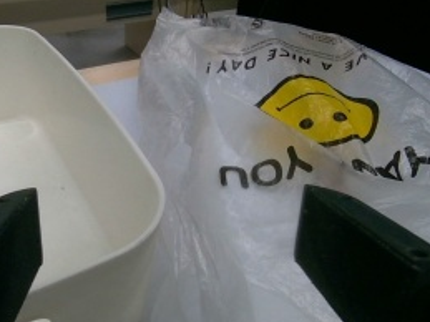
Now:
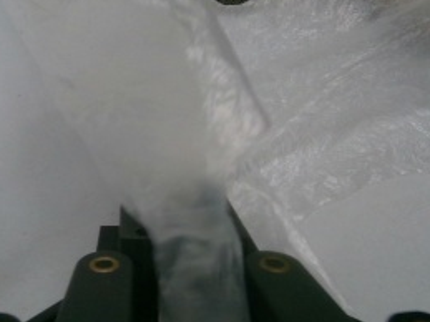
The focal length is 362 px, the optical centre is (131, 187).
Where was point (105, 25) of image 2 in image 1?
[252, 212]
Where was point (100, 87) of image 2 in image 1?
[252, 249]
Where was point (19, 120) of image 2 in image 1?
[208, 261]
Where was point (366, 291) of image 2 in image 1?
out of view
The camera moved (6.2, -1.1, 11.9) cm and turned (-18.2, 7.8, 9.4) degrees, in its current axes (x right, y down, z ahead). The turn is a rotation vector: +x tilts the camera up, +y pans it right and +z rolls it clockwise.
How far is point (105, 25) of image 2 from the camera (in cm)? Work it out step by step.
Match in image 1: (252, 212)
Lens distortion: small
With the camera's turn undone = (252, 212) rotated by (18.2, -7.8, -9.4) degrees = (195, 80)
Disparity in x = 195 - 105 = 90 px
Pixels from centre = 195 - 131 = 64 px
Depth = (focal length × move right - pixels from centre × move ahead) / disparity = (362 × 6.2 - 64 × 11.9) / 90 = (2244.4 - 761.6) / 90 = 1482.8 / 90 = 16.5 cm
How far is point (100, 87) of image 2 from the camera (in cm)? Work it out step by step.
Match in image 1: (252, 249)
Lens distortion: small
With the camera's turn undone = (252, 249) rotated by (18.2, -7.8, -9.4) degrees = (198, 117)
Disparity in x = 198 - 100 = 98 px
Pixels from centre = 198 - 131 = 67 px
Depth = (focal length × move right - pixels from centre × move ahead) / disparity = (362 × 6.2 - 67 × 11.9) / 98 = (2244.4 - 797.3) / 98 = 1447.1 / 98 = 14.8 cm
